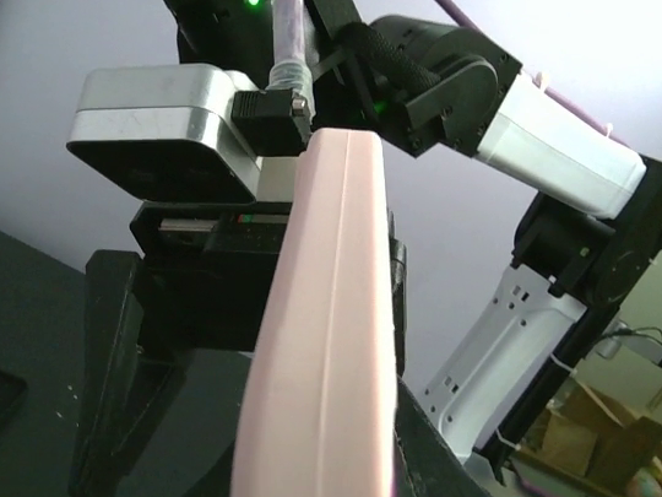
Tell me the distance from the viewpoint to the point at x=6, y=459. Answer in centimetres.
~40.5cm

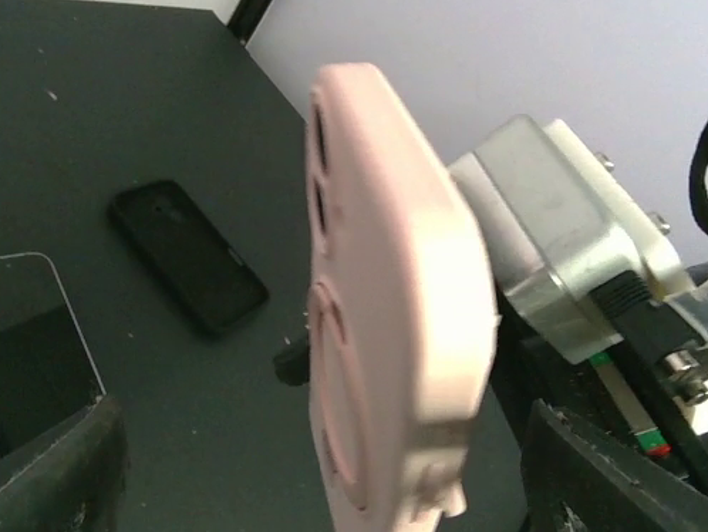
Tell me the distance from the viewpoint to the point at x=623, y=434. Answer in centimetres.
~13.9cm

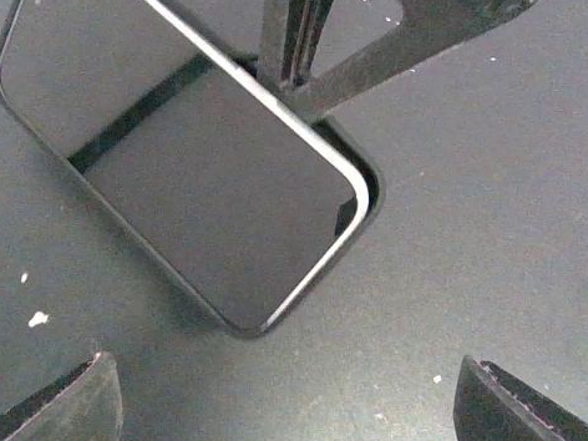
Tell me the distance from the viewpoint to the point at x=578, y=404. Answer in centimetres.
~21.2cm

